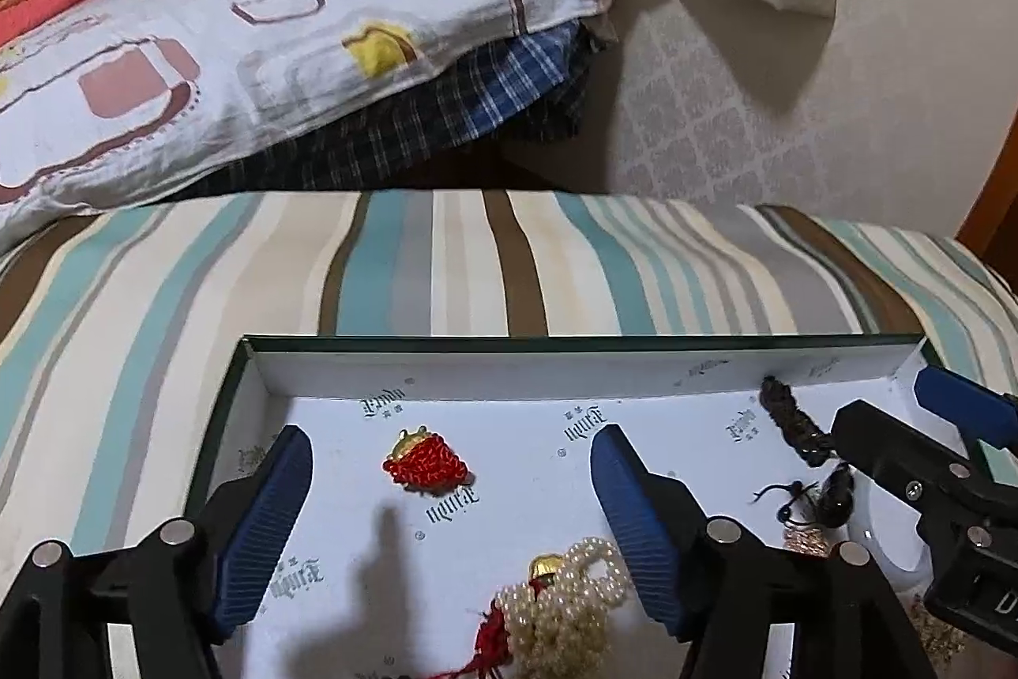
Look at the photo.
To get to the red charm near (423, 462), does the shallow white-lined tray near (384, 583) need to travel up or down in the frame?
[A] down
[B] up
[B] up
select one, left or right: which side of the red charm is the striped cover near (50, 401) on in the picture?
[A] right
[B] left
[B] left
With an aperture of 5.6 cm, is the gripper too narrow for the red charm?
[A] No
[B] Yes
[A] No
